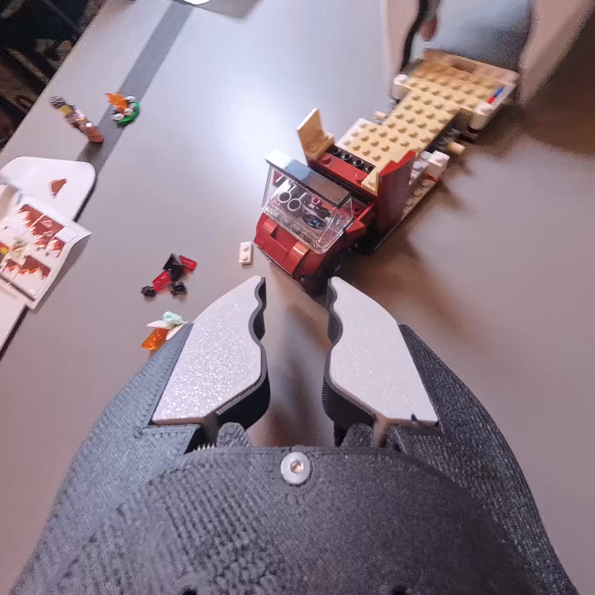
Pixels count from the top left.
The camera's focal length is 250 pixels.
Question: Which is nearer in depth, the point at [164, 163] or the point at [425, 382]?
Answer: Closer: the point at [425, 382]

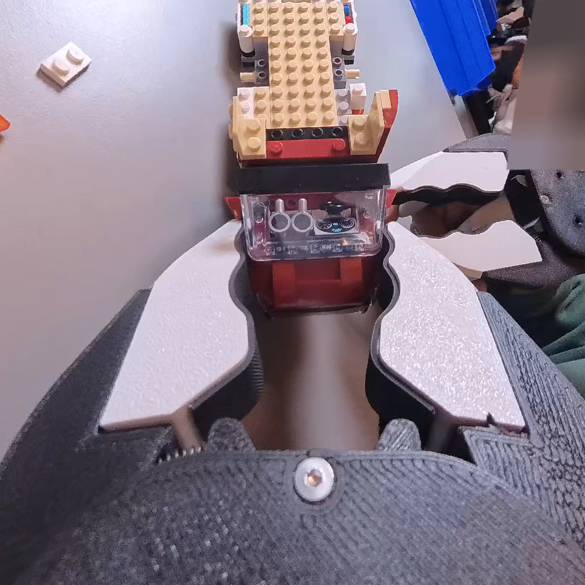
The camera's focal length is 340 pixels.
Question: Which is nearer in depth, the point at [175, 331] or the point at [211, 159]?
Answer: Closer: the point at [175, 331]

